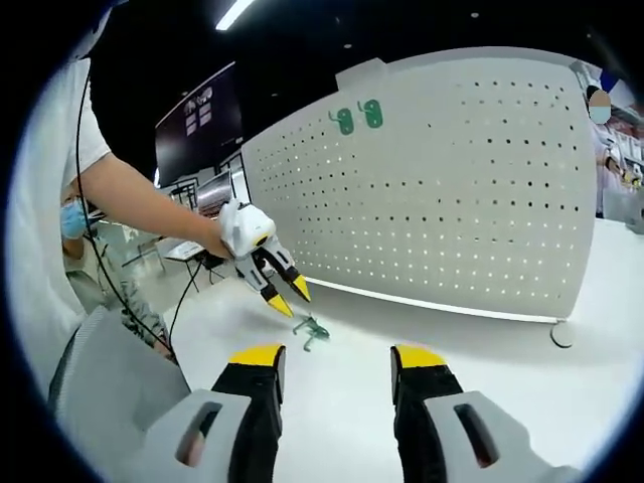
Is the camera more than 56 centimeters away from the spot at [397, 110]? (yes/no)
no

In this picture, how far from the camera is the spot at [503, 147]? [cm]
17.4

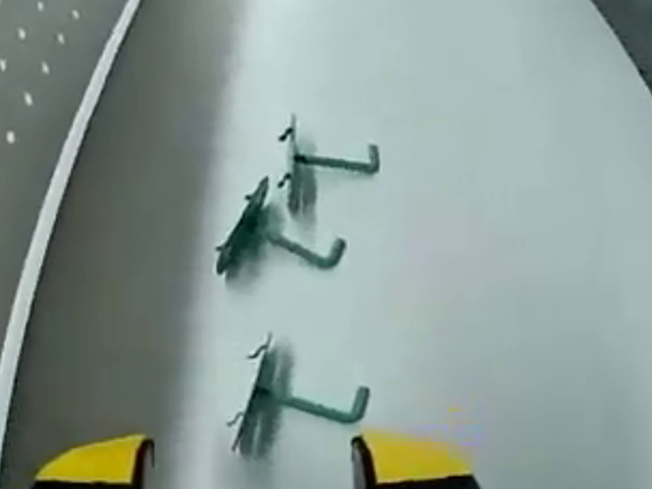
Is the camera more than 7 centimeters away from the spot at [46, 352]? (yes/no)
yes

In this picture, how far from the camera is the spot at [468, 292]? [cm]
17.7

